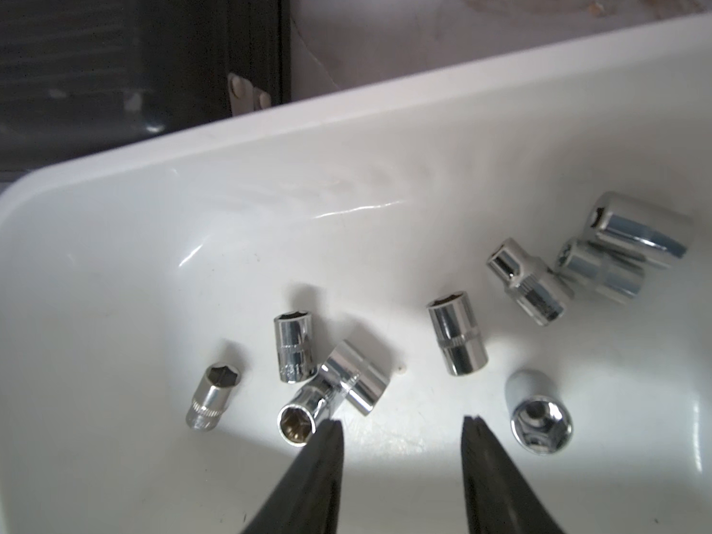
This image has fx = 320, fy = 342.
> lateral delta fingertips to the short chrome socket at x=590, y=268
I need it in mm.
63 millimetres to the right or so.
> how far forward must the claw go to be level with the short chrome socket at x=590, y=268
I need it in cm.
Approximately 3.4 centimetres.
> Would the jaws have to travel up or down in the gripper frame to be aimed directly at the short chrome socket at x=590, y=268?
Go up.
